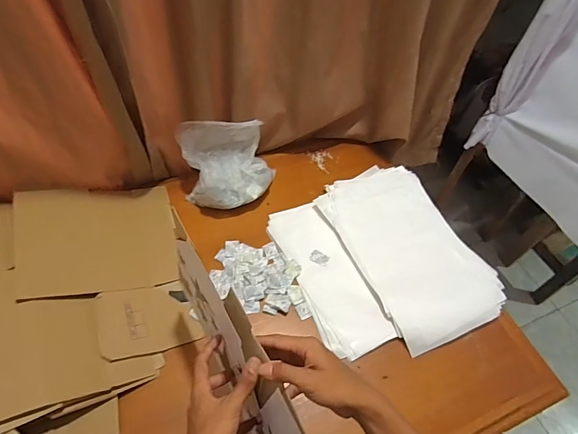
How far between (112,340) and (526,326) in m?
1.66

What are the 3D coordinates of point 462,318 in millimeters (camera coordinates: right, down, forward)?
(353, 206, 801)

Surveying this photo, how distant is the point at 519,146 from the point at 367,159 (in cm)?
40.8

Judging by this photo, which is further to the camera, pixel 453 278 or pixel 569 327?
pixel 569 327

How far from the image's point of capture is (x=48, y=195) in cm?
83.8

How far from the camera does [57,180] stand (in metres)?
0.85

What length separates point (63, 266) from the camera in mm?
760

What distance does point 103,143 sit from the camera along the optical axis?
2.763 ft

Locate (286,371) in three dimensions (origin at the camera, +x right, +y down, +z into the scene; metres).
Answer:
(-0.003, 0.170, 0.433)

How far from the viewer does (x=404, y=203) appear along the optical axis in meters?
0.94

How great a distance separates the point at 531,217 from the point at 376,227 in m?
1.12

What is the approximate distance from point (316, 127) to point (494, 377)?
0.69 m

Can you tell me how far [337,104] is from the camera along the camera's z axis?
3.255 feet

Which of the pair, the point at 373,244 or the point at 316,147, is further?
the point at 316,147

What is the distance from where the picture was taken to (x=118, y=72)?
2.203ft

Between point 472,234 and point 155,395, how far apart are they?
1715 mm

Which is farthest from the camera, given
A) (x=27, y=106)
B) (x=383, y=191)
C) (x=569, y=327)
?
(x=569, y=327)

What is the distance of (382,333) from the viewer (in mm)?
781

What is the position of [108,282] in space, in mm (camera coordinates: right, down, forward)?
(-359, 130, 783)

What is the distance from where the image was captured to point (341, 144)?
43.94 inches

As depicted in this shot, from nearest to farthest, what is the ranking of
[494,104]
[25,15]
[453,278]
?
[25,15], [453,278], [494,104]

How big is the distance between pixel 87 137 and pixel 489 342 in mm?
913

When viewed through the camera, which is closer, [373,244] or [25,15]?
[25,15]
